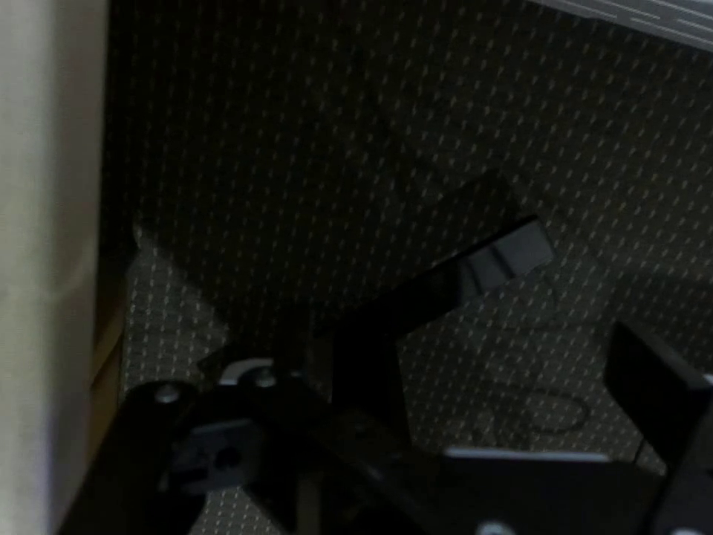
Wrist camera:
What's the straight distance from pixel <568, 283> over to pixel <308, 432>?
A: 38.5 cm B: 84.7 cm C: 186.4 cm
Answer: B
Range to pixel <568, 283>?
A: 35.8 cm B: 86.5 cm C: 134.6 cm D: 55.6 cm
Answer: B
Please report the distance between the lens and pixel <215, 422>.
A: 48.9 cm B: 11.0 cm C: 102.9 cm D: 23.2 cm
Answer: B
